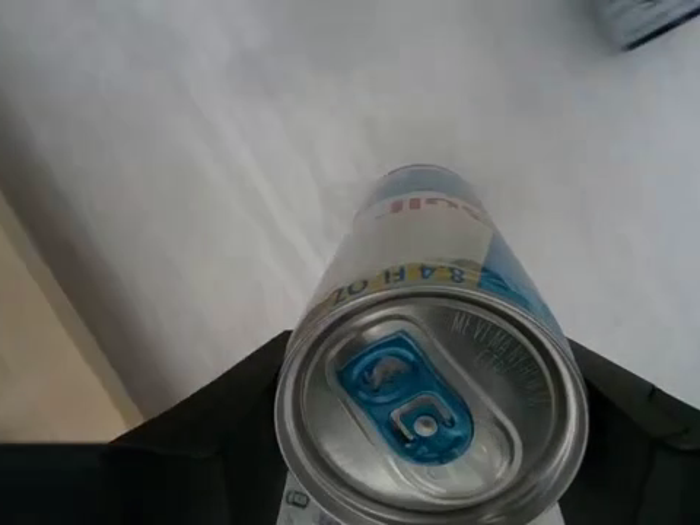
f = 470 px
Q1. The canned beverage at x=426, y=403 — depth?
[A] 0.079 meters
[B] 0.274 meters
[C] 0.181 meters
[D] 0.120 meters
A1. A

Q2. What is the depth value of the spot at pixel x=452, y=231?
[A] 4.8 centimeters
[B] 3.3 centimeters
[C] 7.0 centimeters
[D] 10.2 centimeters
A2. D

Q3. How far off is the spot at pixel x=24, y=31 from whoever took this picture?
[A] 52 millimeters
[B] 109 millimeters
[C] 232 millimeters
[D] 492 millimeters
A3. C

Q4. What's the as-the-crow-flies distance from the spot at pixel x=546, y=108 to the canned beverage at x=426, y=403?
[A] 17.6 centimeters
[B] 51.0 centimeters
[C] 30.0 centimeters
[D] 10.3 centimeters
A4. A

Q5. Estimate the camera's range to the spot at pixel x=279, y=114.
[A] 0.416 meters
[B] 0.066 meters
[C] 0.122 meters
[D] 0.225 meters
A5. D

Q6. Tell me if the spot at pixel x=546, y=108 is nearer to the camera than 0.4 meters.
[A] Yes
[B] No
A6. A

